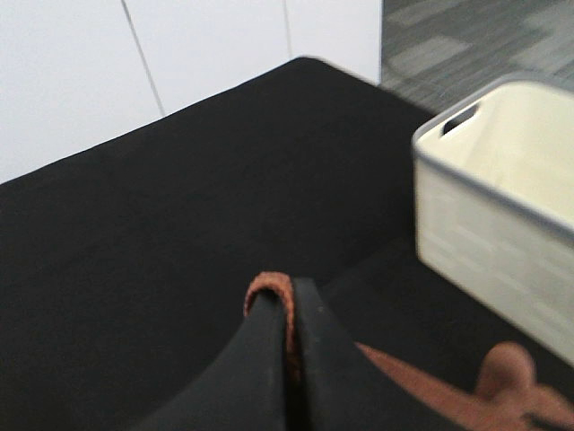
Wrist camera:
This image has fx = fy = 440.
Query: I'm trying to figure out how much farther back point (76, 335) is than point (555, 301). Any idea, in centimetres? Roughly is fine. Leave out the unit.
Result: 15
Query: Tell me the distance from the viewpoint to point (230, 271). (Unit: centimetres) Roughly is fine. Leave out the unit.
Result: 69
Query: What's the depth of point (571, 235) in this frame, in centimetres? Roughly is fine. Leave out the unit.
Result: 42
Query: distance camera point (267, 238)
(Unit: centimetres) Roughly is fine. Leave out the unit.
Result: 73
Query: From where this photo was taken, how far away is point (349, 270), in centimetres? Roughly is fine. Leave out the unit.
Result: 66
Query: What's the as-the-crow-flies distance from point (349, 270) to point (76, 335), in centimetres? Roughly is fine. Leave out the unit.
Result: 41
Query: So how far is point (555, 301) from point (569, 173), in centimetres? Roughly is fine. Leave out the unit.
Result: 24
Query: Based on this photo, what's the distance between point (267, 238) and point (571, 235), in centimetres? Roughly is fine. Leave out the unit.
Result: 43
